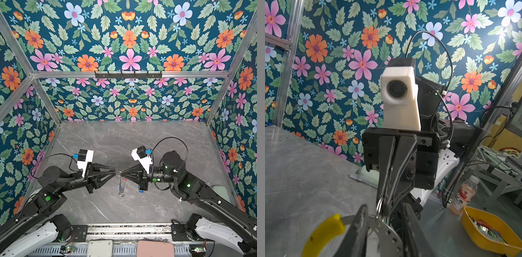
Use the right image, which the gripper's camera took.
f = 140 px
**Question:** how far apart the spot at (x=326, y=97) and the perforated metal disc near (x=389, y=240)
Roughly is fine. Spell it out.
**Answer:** eighty centimetres

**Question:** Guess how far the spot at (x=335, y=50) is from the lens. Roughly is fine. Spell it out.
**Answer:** seventy centimetres

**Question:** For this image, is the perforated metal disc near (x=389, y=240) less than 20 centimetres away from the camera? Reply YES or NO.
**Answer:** YES

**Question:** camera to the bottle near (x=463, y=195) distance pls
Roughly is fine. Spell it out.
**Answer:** seventy-one centimetres

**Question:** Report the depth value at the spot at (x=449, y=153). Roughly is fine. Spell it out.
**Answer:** fifty centimetres

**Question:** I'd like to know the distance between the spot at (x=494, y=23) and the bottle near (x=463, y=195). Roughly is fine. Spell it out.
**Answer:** seventy-two centimetres

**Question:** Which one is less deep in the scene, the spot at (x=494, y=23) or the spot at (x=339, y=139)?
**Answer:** the spot at (x=494, y=23)

